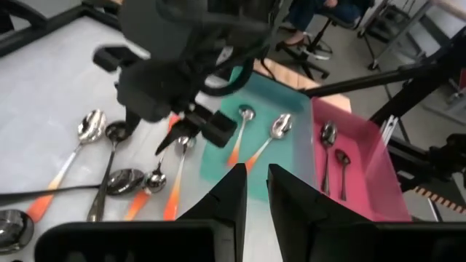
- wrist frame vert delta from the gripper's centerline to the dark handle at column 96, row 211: 14 cm down
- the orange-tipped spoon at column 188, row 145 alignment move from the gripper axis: 9 cm to the left, then 10 cm down
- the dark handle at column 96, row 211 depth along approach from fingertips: 14 cm
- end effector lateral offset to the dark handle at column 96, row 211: 18 cm to the left
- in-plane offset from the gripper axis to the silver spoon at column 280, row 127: 8 cm to the right, then 10 cm down
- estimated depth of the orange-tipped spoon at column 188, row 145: 40 cm
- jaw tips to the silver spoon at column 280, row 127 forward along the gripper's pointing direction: 37 cm
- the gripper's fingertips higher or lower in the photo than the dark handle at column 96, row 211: higher
